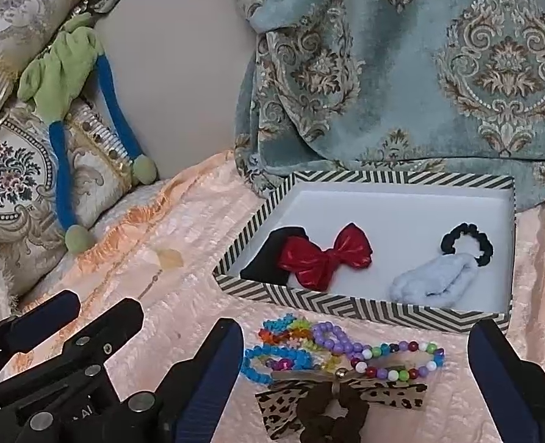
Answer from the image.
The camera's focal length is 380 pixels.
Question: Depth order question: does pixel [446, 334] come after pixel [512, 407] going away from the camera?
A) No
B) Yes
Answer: B

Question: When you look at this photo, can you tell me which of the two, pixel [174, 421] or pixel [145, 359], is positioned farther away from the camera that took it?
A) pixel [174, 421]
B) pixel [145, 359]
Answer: B

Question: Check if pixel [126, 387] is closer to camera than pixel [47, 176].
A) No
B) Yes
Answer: B

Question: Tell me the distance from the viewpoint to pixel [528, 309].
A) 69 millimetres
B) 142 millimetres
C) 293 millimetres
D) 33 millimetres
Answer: C

